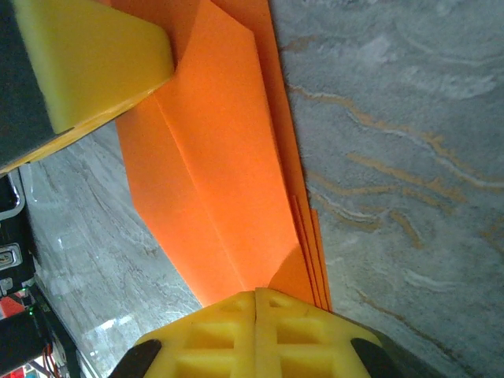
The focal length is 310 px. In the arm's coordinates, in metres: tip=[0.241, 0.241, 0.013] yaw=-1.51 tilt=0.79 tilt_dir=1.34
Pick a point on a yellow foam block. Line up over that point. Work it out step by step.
Yellow foam block: at (87, 54)
Spot straight below the gripper: (262, 302)
Gap right in the picture ≈ -0.031 m
Gap up in the picture ≈ 0.072 m
Picture right, in the arm's axes = (cos(yaw), sin(yaw)) = (cos(-1.51), sin(-1.51)) = (0.061, -0.998)
Picture up, in the arm's axes = (-sin(yaw), cos(yaw)) = (0.998, 0.061)
Move = gap right · picture right + gap up · picture up = -0.031 · (0.061, -0.998) + 0.072 · (0.998, 0.061) = (0.070, 0.035) m
Target = tip + move = (0.241, 0.241) + (0.070, 0.035) = (0.311, 0.276) m
Length of the move = √(0.070² + 0.035²) = 0.078 m
Lined up to begin with (within 0.02 m)? 0.078 ≥ 0.02, so no
